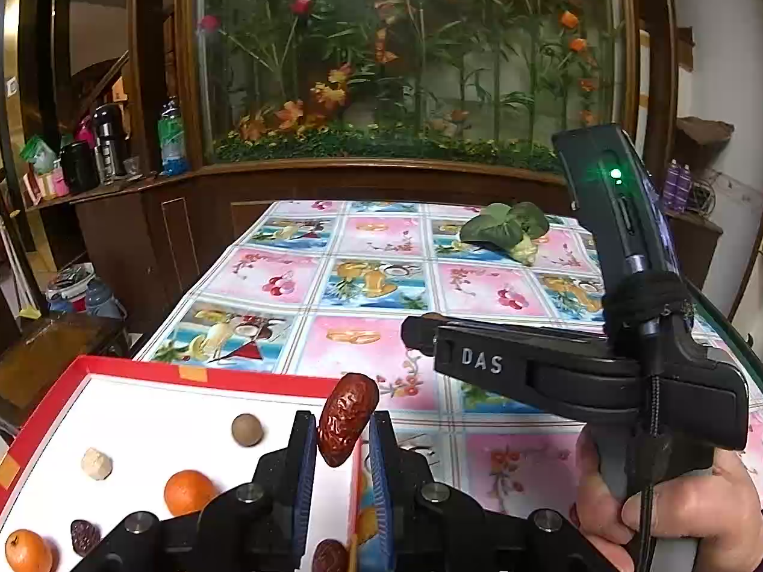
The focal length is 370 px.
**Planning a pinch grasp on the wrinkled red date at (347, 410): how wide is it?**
1.5 cm

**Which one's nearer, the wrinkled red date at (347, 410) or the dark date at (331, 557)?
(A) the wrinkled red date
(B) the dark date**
A

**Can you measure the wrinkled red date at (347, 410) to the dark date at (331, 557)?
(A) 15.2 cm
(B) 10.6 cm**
B

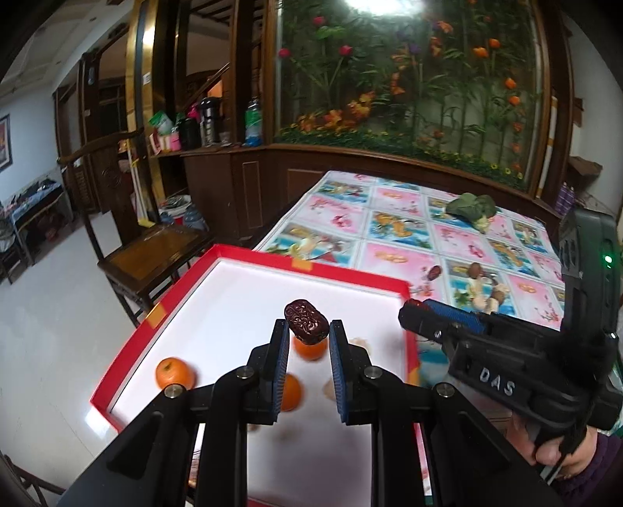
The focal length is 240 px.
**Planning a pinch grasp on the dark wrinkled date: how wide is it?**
1.7 cm

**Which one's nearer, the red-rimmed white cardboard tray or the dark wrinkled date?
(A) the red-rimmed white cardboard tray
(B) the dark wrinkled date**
B

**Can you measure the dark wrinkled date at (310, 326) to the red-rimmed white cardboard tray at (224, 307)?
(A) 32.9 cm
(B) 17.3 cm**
B

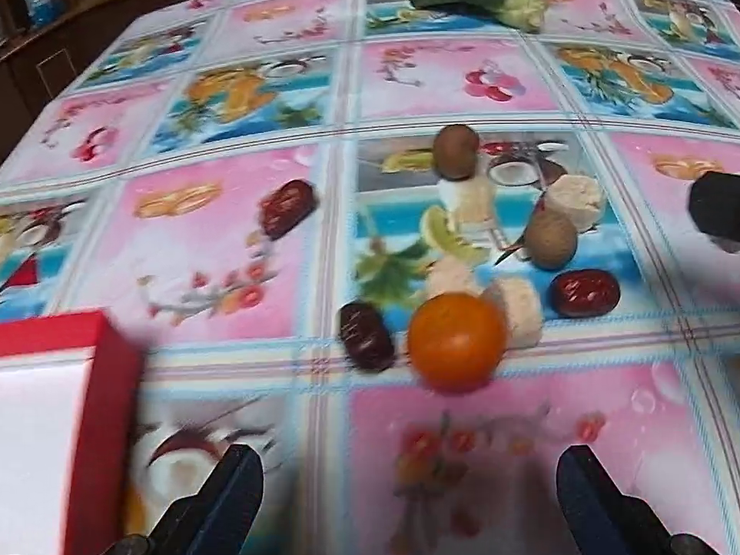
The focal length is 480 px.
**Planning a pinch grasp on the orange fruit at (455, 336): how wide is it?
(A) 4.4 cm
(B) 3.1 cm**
B

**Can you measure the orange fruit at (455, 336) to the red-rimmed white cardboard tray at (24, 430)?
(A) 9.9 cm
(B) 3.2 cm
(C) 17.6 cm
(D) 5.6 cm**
C

